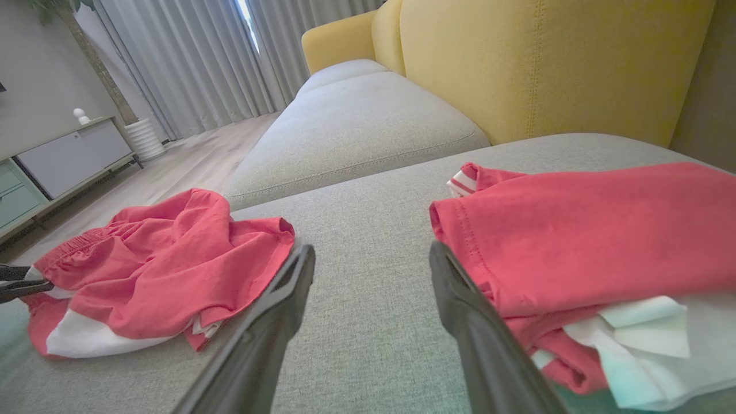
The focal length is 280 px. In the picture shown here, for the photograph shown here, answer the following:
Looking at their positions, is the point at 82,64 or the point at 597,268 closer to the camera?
the point at 597,268

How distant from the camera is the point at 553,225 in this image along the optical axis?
0.175m

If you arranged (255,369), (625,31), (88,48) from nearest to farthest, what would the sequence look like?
(255,369) < (625,31) < (88,48)

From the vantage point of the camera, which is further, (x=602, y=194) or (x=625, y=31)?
(x=625, y=31)

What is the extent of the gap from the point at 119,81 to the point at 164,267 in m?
3.851

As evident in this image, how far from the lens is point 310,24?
291.3cm

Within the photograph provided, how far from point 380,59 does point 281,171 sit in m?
1.845

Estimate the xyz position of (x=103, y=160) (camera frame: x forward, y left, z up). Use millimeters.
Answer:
(2125, 2057, 538)

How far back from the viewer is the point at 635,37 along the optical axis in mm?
386

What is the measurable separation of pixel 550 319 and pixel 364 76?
1.417 m

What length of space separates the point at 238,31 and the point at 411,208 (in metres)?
3.616

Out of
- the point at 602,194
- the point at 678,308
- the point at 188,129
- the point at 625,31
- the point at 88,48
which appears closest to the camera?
the point at 678,308

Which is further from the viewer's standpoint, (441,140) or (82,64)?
(82,64)

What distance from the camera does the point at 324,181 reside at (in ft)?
1.735

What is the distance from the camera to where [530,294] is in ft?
0.420

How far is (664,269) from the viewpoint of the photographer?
0.130 meters

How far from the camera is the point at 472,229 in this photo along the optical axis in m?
0.179

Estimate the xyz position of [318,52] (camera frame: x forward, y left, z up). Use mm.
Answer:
(2359, 417, 1491)

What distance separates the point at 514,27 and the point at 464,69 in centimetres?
20.1

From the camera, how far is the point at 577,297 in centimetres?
12.4

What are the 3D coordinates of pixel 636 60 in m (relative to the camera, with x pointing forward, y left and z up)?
(0.404, -0.403, 0.255)

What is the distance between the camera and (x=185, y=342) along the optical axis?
0.613 ft

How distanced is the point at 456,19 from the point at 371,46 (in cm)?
198.9
